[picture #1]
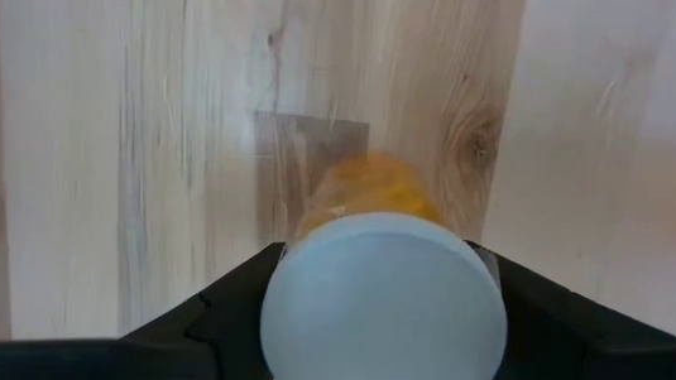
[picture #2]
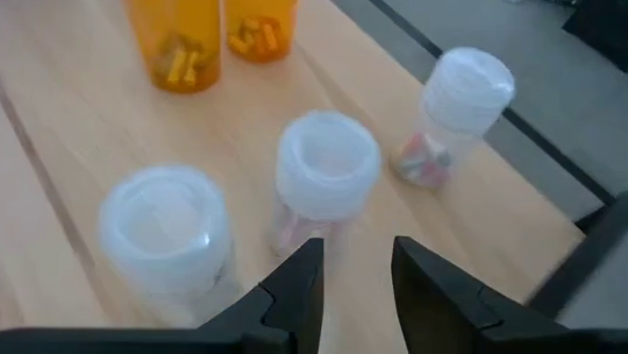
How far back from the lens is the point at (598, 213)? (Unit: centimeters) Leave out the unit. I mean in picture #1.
13.9
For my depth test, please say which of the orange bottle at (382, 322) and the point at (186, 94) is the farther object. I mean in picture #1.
point at (186, 94)
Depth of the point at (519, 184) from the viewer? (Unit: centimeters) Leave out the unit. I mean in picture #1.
13.8
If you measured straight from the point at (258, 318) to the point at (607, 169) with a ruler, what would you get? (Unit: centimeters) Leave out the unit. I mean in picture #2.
153.4
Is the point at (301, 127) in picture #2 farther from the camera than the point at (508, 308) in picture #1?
Yes.
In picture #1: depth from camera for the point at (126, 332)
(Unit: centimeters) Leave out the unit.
15.6
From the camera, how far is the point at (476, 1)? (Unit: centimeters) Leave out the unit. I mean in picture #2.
169.9
